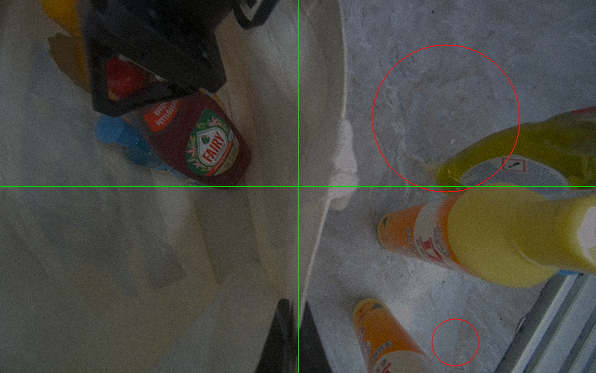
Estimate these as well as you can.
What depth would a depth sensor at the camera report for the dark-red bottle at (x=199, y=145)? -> 0.22 m
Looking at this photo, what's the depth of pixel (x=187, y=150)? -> 0.22 m
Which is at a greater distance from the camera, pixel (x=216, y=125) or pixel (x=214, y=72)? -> pixel (x=216, y=125)
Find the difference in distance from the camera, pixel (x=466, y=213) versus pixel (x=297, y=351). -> 0.05 m
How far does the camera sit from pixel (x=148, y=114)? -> 0.18 m
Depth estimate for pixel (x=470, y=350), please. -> 0.27 m
